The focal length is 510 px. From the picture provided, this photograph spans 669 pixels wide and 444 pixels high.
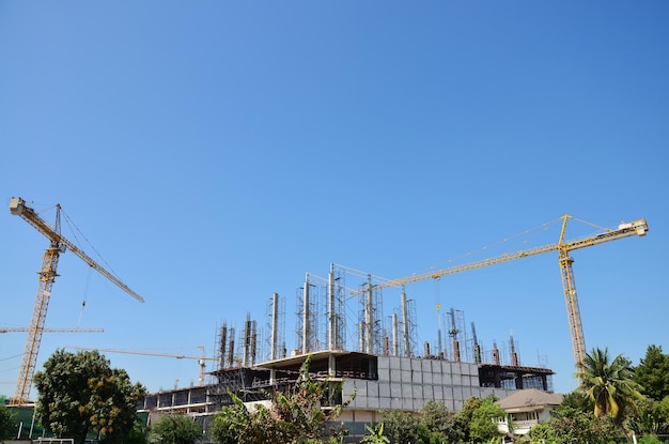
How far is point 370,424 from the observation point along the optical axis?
5481cm

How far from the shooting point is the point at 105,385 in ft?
136

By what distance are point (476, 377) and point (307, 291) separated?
2562 cm

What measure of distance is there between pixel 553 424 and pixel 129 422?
3390 centimetres

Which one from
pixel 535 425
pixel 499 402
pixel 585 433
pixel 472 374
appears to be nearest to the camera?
pixel 585 433

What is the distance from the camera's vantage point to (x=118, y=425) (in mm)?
40812

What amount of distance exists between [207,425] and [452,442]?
29381 mm

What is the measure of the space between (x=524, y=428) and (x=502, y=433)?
2.77m

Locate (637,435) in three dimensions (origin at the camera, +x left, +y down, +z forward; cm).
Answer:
(-2668, 1882, 4528)

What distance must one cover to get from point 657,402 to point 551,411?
10.2 m

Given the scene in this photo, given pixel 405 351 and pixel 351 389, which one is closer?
pixel 351 389

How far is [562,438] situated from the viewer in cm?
3897

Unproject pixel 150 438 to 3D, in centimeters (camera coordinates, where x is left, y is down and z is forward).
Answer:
(1710, 2002, 4769)

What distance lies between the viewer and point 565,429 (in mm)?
39312

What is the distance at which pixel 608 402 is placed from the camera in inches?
1577

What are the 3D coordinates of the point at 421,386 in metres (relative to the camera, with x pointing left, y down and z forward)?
(-10.79, 20.40, 63.72)

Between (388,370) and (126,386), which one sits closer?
(126,386)

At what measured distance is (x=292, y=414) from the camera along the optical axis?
60.2 feet

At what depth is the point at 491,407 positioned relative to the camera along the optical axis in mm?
48562

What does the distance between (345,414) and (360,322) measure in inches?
642

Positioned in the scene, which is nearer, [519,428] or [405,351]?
[519,428]

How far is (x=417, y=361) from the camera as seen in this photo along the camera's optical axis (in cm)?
6488

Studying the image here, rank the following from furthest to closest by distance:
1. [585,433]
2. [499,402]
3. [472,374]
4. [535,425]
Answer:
[472,374], [499,402], [535,425], [585,433]
